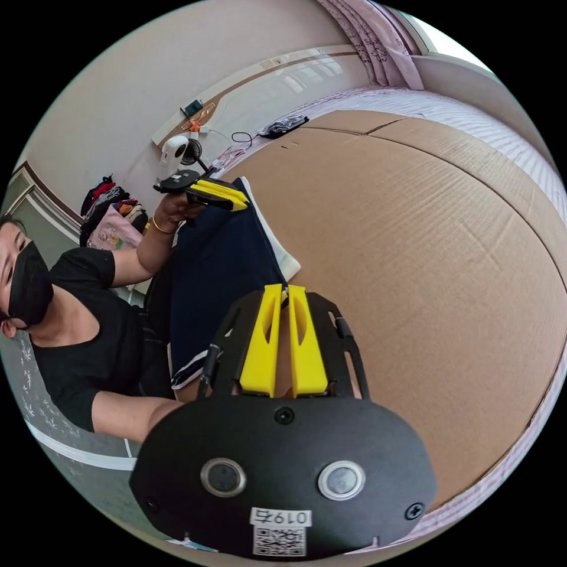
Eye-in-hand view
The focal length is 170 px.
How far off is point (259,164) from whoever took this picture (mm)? 713 mm
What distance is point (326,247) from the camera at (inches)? 11.6 in
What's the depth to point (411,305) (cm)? 18.3 cm
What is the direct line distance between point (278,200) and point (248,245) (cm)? 19.0 cm
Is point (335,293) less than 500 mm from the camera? yes
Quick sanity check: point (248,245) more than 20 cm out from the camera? yes
